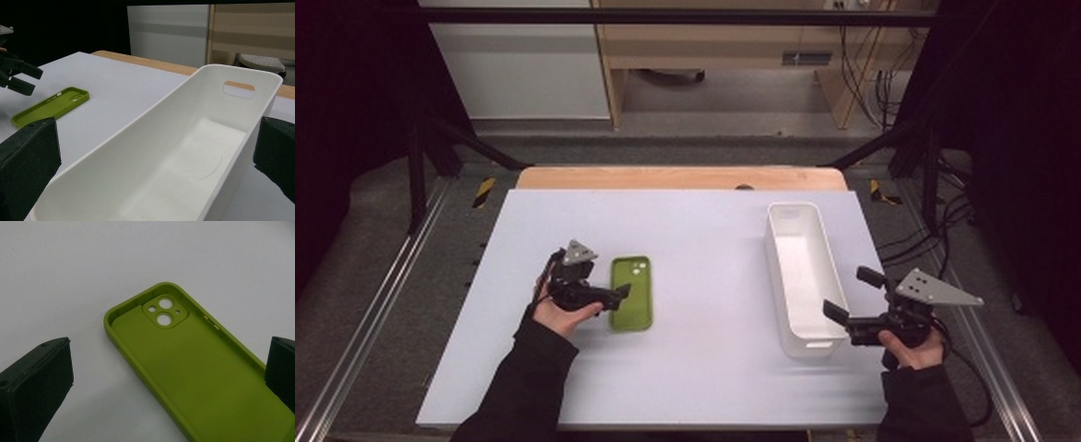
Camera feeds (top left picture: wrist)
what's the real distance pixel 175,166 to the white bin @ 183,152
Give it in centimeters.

2.7 cm

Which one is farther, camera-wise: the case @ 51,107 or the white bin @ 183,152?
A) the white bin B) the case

B) the case

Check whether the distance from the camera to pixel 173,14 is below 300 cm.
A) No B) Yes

B) Yes

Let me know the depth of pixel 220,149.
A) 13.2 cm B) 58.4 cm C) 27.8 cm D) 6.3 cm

C) 27.8 cm

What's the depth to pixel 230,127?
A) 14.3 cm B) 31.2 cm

B) 31.2 cm

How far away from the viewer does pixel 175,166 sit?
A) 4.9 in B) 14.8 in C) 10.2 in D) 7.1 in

C) 10.2 in

